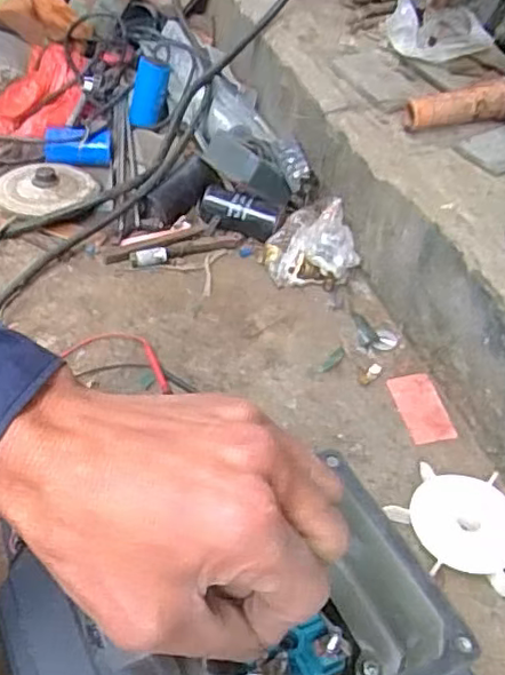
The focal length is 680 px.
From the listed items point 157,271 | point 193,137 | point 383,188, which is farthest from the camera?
point 193,137

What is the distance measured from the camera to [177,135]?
1.065 m

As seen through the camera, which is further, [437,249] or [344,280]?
[344,280]

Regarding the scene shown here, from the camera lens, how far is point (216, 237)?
938 mm

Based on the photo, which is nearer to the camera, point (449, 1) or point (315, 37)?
point (449, 1)

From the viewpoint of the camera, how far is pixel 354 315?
2.831 ft

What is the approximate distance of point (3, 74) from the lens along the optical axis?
110.9 centimetres

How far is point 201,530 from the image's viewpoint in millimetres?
208

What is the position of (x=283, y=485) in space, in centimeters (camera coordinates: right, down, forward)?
(1.1, 5.1, 22.9)

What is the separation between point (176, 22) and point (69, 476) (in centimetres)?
116.4

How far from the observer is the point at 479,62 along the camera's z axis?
91.6cm

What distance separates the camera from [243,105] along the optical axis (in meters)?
1.066

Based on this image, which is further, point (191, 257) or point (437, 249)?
point (191, 257)

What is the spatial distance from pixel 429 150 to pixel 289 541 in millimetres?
701

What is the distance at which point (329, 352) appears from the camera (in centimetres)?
80.4

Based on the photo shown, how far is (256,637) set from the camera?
9.82 inches

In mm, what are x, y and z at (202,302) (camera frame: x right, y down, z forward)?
(-64, -44, 863)

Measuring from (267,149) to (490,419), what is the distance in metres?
0.480

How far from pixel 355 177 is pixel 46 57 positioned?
601 mm

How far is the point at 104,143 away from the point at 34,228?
19.9 cm

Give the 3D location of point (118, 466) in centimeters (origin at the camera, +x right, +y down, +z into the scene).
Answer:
(-4.5, 4.3, 21.9)

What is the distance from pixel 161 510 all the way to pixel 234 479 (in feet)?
0.083

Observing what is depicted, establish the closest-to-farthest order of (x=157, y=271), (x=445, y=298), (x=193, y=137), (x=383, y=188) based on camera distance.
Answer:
(x=445, y=298) → (x=383, y=188) → (x=157, y=271) → (x=193, y=137)
